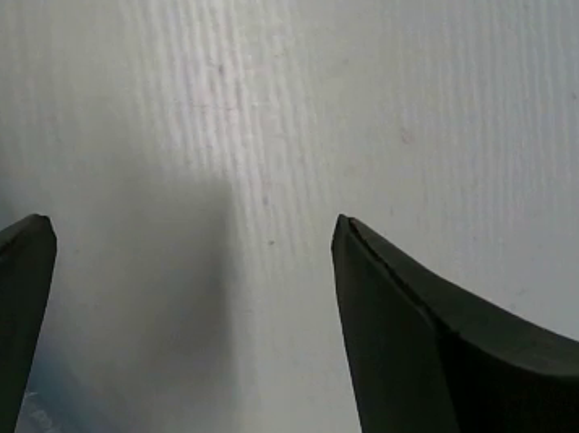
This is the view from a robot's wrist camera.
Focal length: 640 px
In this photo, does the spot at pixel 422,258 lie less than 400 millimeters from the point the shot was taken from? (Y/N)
Y.
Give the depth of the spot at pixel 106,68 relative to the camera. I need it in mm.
186 millimeters.
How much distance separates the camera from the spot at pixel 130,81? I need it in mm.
189 millimeters.
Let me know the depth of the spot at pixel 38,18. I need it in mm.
178 millimeters.
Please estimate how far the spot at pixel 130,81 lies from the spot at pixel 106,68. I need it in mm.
8 millimeters.
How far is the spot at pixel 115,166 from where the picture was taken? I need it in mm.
191 millimeters.
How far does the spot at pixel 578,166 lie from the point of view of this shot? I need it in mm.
242 millimeters.
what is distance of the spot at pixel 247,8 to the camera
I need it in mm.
196 millimeters.
